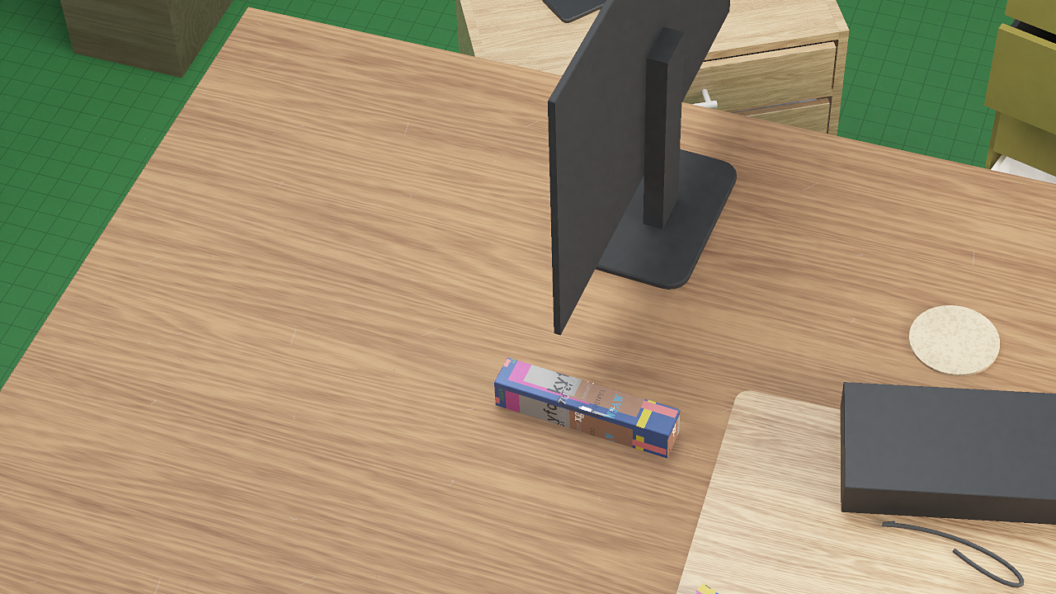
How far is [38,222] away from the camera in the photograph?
3.588m

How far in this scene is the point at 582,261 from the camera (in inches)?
91.98

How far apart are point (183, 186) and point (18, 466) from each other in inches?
17.67

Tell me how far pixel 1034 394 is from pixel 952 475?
14.9 centimetres

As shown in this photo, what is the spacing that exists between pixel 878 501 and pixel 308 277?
73.0cm

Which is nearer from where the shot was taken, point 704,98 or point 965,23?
point 704,98

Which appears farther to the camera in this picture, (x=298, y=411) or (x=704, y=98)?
(x=704, y=98)

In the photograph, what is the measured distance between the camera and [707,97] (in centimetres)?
301.1

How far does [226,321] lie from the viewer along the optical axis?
248.3 cm

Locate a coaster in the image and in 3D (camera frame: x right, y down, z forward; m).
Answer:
(954, 341), at (0.488, 0.051, 2.428)

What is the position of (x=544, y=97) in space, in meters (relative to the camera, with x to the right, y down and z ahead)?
(0.021, -0.255, 2.716)

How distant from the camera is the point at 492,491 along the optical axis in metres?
2.312

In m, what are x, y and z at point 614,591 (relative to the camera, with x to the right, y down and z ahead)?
(0.090, 0.310, 2.223)

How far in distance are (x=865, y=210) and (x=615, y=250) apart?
1.025ft

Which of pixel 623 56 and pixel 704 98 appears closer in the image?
pixel 623 56

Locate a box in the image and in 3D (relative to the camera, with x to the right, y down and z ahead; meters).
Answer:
[587,407], at (0.066, 0.122, 2.330)

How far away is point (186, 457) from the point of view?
2.354 meters

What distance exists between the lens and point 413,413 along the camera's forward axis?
2385 millimetres

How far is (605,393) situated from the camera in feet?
7.687
